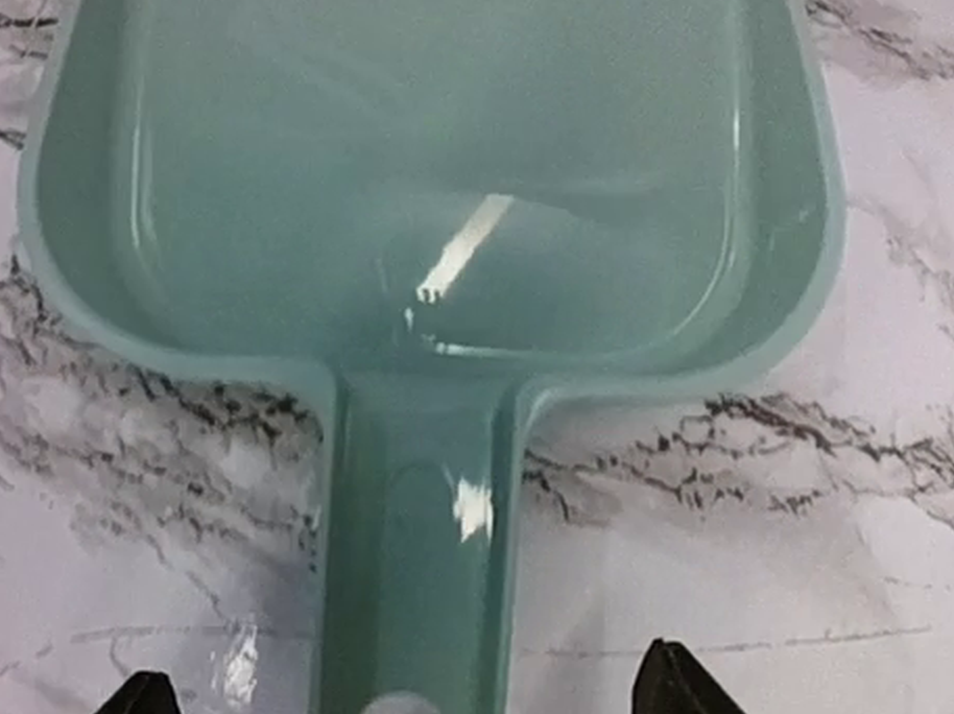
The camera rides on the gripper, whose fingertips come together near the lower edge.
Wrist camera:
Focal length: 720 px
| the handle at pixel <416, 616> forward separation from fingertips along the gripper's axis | 1 inch |
